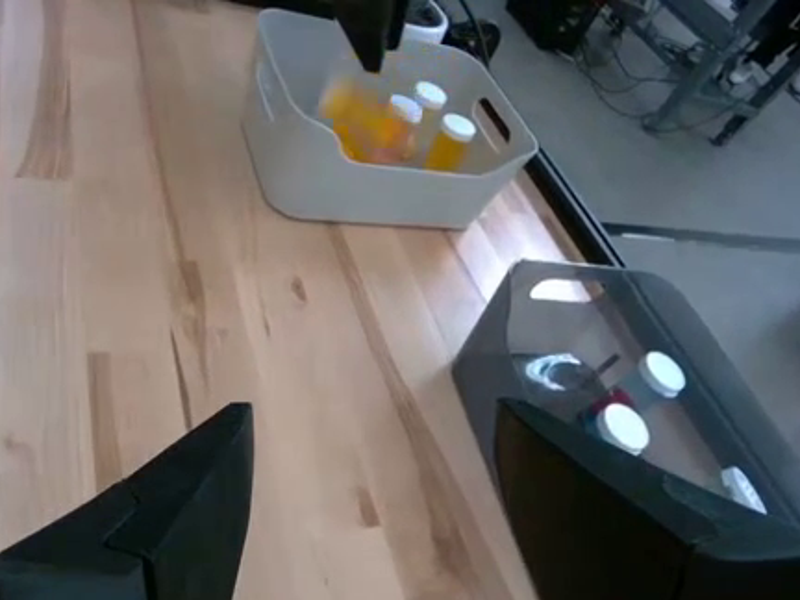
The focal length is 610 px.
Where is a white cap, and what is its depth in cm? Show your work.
Location: (623, 428)
Opposite edges: (598, 413), (647, 440)
Size in the image = sqrt((647 - 598)**2 + (440 - 413)**2) = 56 px
True size ~ 2.8 cm
Distance = focal length * true size / size in the image = 610 * 2.8 / 56 = 30.5 cm
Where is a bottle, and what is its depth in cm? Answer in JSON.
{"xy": [450, 145], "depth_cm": 45.2}
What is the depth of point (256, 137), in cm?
42.1
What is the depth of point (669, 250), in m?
2.308
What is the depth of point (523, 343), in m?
0.396
